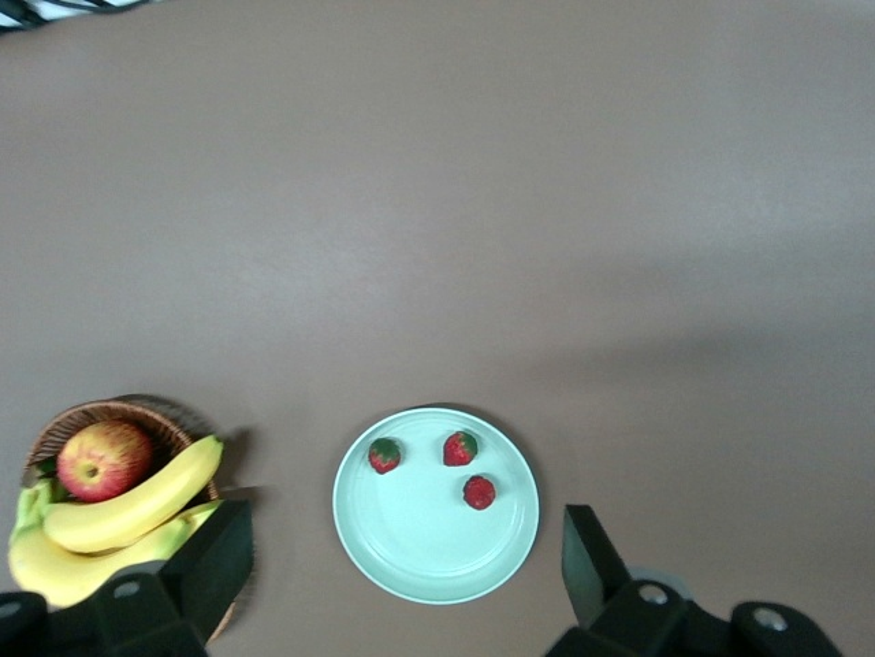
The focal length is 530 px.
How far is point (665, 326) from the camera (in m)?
0.49
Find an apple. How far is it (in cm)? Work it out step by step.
Location: (103, 459)
Edges: (88, 426), (122, 493)
Size in pixels = sqrt((122 - 88)**2 + (493 - 426)**2) = 75 px
True size ~ 7.0 cm
Distance from the camera = focal length * true size / size in pixels = 530 * 7.0 / 75 = 49.5 cm
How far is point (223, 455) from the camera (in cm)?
54.6
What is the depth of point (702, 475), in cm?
50.8
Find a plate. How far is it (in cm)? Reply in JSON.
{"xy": [412, 549], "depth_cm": 53.6}
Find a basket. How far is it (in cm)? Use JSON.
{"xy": [82, 415], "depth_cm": 51.8}
